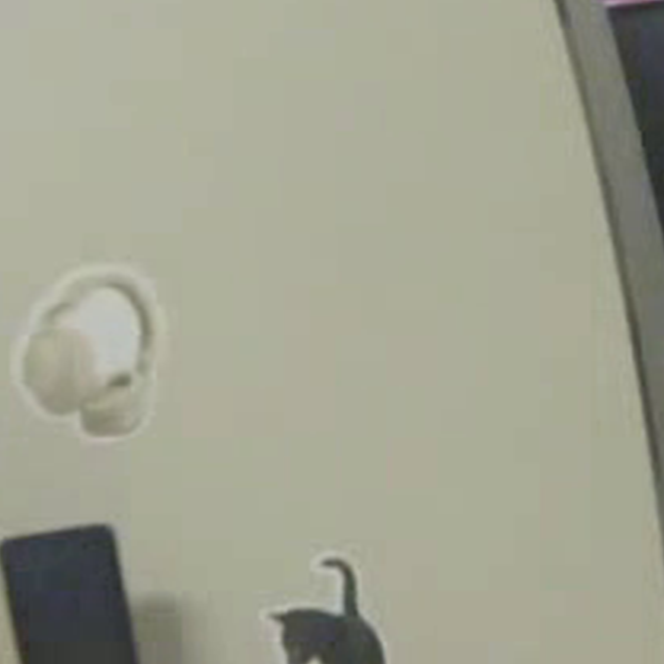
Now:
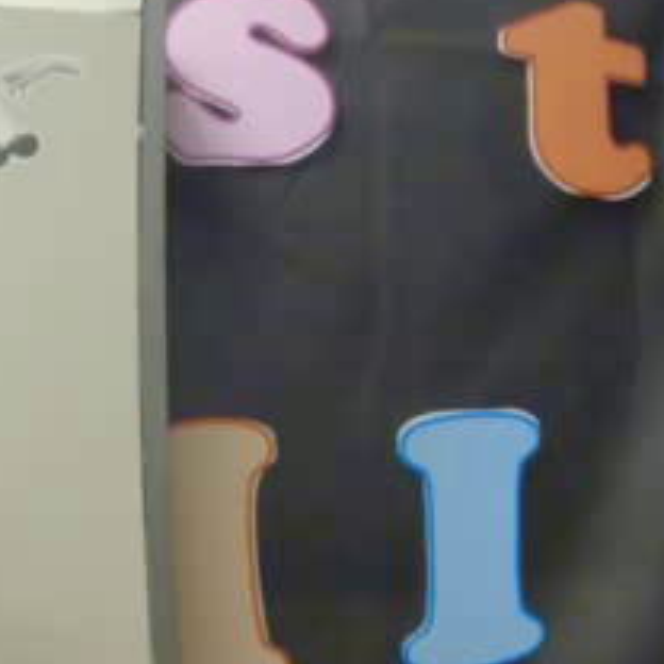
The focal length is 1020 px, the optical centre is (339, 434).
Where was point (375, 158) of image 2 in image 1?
out of view
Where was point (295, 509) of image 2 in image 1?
out of view
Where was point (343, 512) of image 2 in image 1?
out of view
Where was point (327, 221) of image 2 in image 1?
out of view
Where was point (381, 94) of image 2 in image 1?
out of view
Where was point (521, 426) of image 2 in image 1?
out of view
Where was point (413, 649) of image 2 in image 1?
out of view
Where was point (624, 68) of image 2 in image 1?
out of view
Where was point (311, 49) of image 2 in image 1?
out of view
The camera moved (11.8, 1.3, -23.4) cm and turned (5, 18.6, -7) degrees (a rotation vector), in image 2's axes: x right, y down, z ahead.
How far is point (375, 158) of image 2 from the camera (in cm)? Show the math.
Match in image 1: out of view, so can't triangulate
Depth ≈ 106.2 cm
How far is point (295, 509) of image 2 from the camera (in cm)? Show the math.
Match in image 1: out of view, so can't triangulate
Depth ≈ 102.2 cm
